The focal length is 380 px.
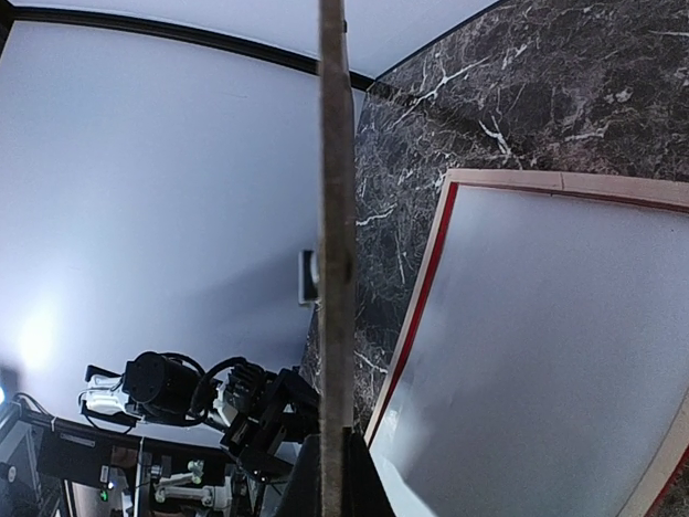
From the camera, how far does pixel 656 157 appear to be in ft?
0.637

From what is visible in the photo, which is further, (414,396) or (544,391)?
(414,396)

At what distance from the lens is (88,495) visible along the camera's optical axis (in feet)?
10.031

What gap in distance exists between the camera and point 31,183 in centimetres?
64.8

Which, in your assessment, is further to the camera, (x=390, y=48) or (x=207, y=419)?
(x=390, y=48)

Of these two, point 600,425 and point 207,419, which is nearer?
point 600,425

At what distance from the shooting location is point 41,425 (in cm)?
70.4

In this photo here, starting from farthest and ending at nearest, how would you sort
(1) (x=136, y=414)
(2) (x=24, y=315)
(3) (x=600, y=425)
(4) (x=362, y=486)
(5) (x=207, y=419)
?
(2) (x=24, y=315) > (1) (x=136, y=414) > (5) (x=207, y=419) > (3) (x=600, y=425) > (4) (x=362, y=486)

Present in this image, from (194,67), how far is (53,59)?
1.197 feet

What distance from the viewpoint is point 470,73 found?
43.0 centimetres

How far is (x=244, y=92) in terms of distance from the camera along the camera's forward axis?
783 millimetres

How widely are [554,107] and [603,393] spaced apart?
24.6cm

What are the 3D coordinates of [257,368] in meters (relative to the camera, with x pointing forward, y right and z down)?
(0.314, -0.075, 0.096)

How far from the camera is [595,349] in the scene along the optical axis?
0.728 feet

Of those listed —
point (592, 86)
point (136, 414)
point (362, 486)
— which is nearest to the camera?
point (362, 486)

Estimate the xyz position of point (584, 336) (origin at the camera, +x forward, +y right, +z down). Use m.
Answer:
(0.233, 0.174, 0.056)

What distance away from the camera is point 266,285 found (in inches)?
33.68

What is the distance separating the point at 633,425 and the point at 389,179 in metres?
0.507

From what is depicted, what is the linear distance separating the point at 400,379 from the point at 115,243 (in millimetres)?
674

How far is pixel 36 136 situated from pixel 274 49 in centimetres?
59.4

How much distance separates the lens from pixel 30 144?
63.3 centimetres

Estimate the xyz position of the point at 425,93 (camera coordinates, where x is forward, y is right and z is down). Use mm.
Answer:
(539, 127, -255)

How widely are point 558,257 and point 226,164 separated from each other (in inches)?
27.96
